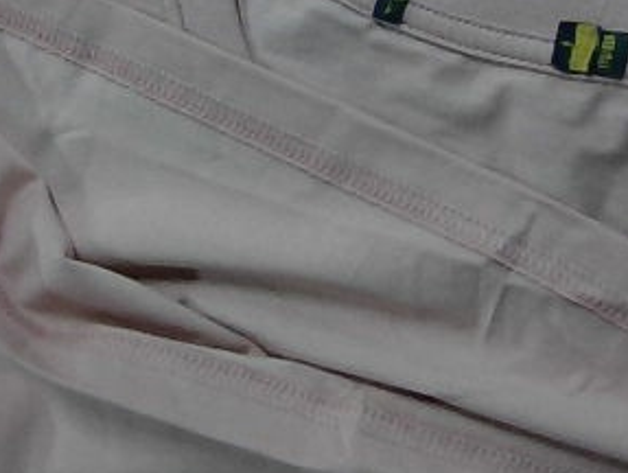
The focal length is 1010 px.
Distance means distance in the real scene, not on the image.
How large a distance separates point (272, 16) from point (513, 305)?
0.097 m

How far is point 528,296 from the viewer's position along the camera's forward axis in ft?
0.839

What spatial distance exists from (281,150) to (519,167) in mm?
62

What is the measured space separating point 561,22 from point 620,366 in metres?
0.085

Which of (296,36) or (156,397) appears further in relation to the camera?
(156,397)

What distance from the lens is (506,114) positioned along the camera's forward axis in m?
0.252

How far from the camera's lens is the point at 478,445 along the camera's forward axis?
0.867ft

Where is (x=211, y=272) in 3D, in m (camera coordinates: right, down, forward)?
(-0.028, 0.010, 0.277)

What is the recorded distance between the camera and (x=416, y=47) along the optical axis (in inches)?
10.04

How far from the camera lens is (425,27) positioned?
0.254 m

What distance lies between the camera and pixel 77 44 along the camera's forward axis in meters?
0.277

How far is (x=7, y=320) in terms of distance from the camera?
292 millimetres

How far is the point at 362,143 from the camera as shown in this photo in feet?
0.858

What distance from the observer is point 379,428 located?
0.270m

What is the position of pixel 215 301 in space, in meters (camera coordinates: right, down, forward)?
(-0.027, 0.017, 0.278)

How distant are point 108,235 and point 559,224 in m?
0.122

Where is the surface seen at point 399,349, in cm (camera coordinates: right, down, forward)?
(2.2, 2.9, 26.6)

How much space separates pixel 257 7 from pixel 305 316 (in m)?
0.083

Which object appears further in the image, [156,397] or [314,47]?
[156,397]

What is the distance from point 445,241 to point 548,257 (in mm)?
26
